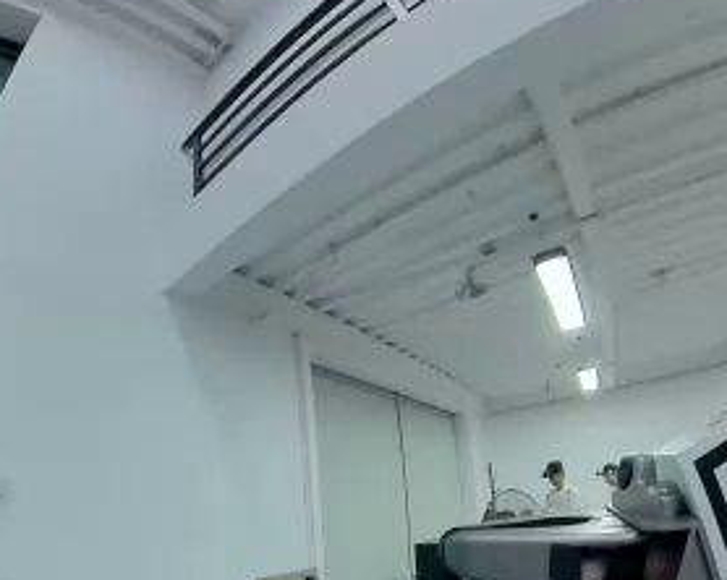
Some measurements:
Query: Tell me how far into the scene the point at x=490, y=377 sits, measured from the camera.
Result: 517 centimeters
Query: what's the real distance the point at x=312, y=505 to the point at x=472, y=309
Result: 209 centimeters
Query: How far away from the viewer does the point at x=16, y=526 sit?
Result: 94 centimeters
Query: Note to self: check how much farther the point at x=472, y=309 is from the camera than the point at x=317, y=69.
Result: 119 centimeters
Query: Compute the depth of the point at x=312, y=505 in camera coordinates.
Result: 238 centimeters
